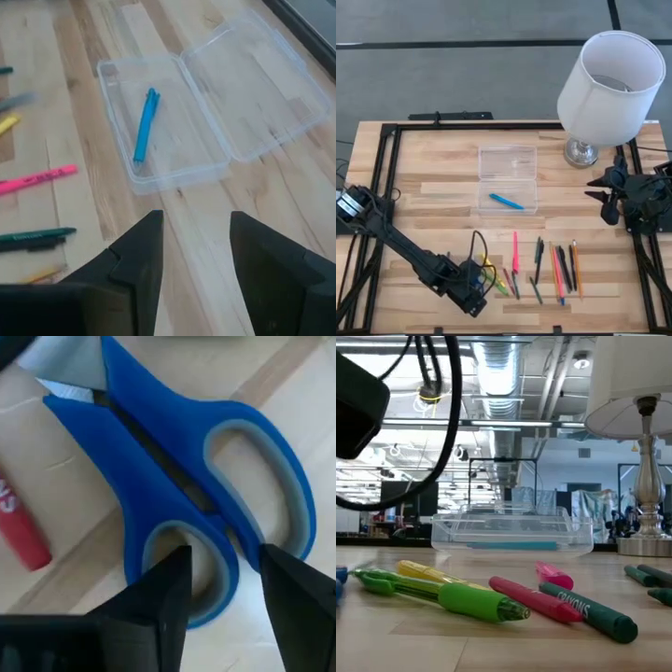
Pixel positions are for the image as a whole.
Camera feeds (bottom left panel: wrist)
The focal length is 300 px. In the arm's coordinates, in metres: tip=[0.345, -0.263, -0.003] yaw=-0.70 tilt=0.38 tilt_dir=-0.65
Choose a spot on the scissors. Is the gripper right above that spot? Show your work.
Scissors: at (152, 490)
Spot straight below the gripper: (228, 559)
Error right in the picture ~ -0.027 m
Error up in the picture ~ 0.031 m
Picture right, in the arm's axes = (cos(yaw), sin(yaw)) = (cos(-0.70), sin(-0.70)) = (0.765, -0.644)
Picture up, in the arm's axes = (-sin(yaw), cos(yaw)) = (0.644, 0.765)
Move = error right * picture right + error up * picture up = -0.027 * (0.765, -0.644) + 0.031 * (0.644, 0.765) = (-0.001, 0.041) m
New position = tip + move = (0.345, -0.263) + (-0.001, 0.041) = (0.344, -0.222) m
Length of the move = sqrt((-0.001)**2 + 0.041**2) = 0.041 m
Lined up (within 0.02 m)? 0.041 >= 0.02, so no
